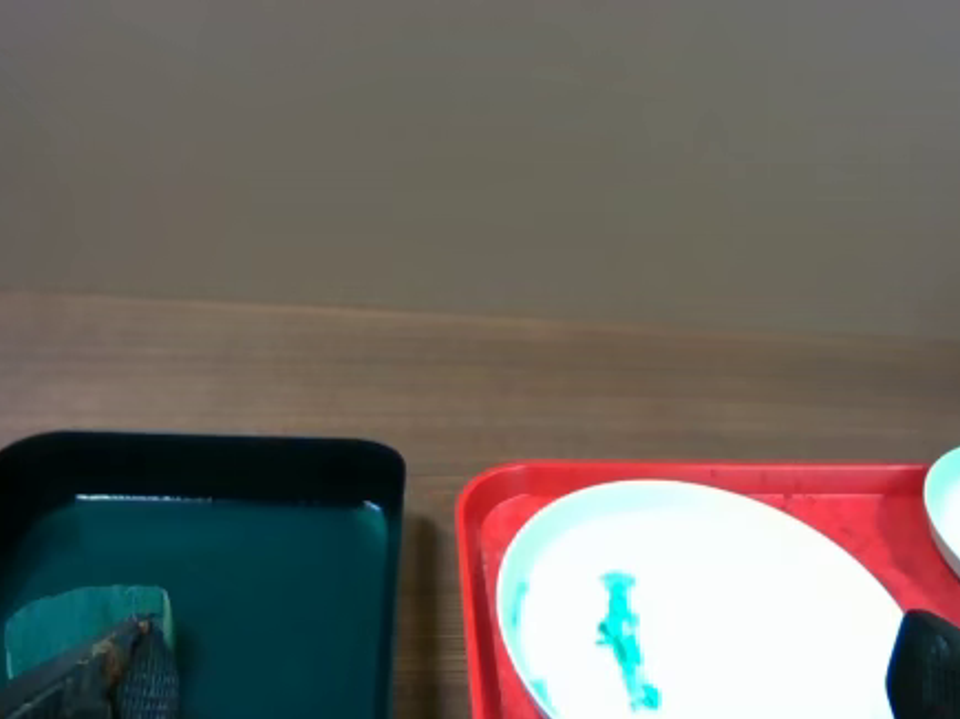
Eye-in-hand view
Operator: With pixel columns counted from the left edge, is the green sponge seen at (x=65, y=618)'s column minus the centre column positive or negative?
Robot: negative
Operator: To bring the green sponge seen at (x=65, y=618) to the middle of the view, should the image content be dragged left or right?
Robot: right
